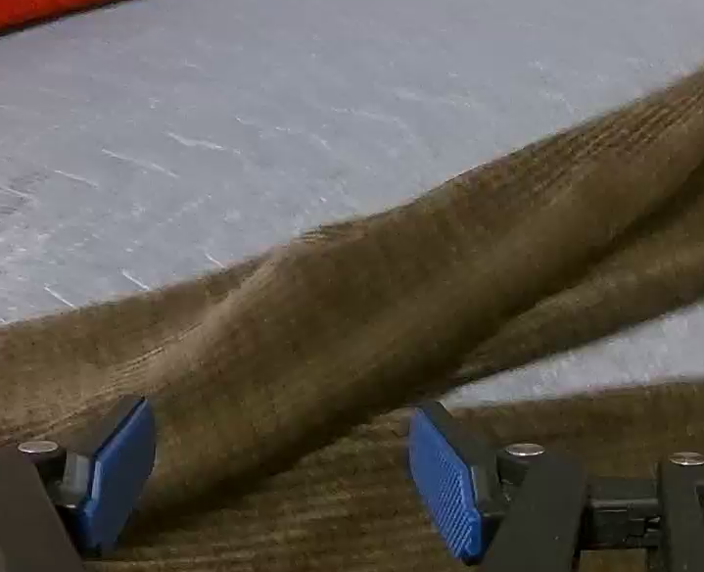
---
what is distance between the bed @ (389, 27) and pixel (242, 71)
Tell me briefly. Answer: 12.8 cm or so.
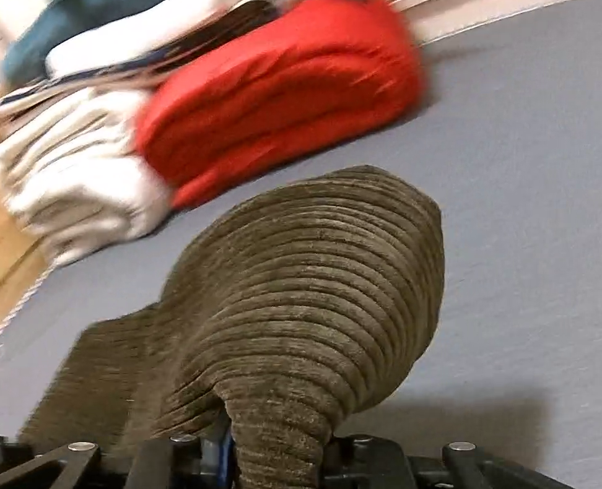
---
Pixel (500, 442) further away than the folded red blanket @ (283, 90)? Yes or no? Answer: No
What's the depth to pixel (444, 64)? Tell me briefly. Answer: 92.9 cm, roughly.
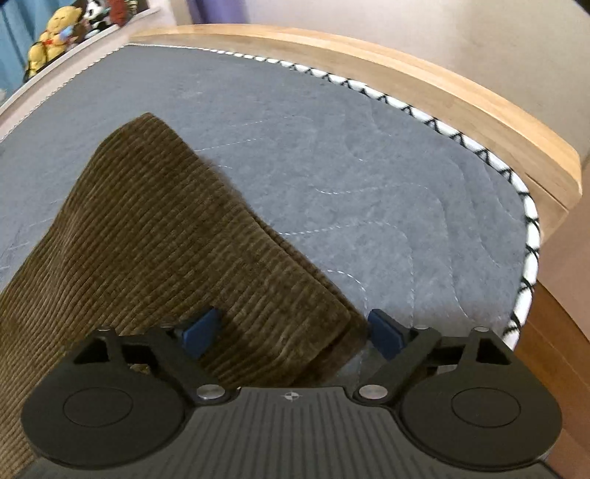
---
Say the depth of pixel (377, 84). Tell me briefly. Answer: Depth: 26.7 cm.
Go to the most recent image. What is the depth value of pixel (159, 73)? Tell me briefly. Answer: 45.6 cm from the camera.
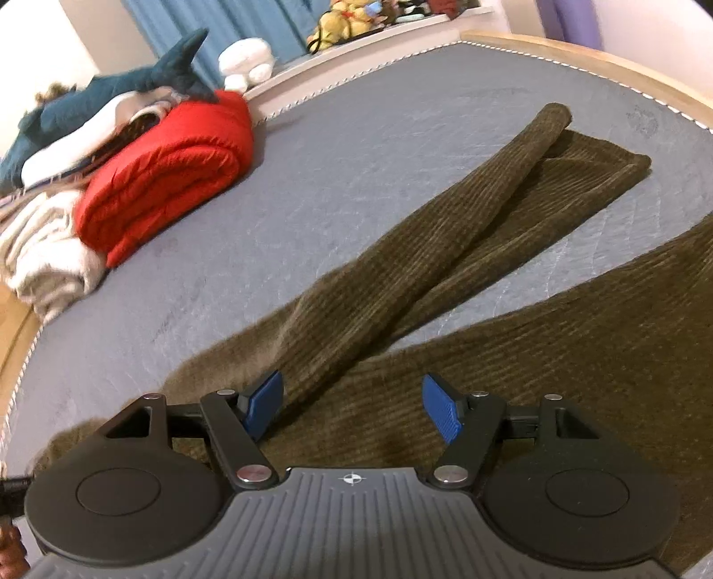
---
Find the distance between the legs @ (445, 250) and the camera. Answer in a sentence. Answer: The legs @ (445, 250) sit about 28.7 cm away.
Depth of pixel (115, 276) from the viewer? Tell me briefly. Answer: Close to 82.1 cm.
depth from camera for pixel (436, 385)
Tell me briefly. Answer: Approximately 11.2 cm.
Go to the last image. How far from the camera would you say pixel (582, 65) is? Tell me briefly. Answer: Estimated at 47.9 cm.
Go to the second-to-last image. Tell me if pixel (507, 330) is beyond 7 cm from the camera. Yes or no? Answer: Yes
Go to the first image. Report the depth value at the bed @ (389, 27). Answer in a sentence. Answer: It's about 58.7 cm away.
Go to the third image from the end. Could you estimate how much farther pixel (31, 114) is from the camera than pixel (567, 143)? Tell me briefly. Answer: By about 61.1 cm.
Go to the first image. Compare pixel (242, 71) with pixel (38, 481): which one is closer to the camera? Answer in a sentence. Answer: The nearer one is pixel (38, 481).
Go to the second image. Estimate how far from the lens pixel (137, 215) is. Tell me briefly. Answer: Somewhere near 102.9 cm.
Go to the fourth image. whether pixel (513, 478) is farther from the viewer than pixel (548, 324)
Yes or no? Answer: No
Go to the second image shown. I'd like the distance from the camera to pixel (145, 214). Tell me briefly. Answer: Approximately 101.3 cm.
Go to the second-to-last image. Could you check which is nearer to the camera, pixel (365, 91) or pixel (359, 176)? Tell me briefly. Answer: Pixel (359, 176), it seems.
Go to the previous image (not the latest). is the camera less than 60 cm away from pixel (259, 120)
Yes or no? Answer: Yes
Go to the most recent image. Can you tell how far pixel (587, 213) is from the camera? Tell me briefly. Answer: About 27.4 cm from the camera.
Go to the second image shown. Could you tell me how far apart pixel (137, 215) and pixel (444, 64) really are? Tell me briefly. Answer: ~76.4 cm
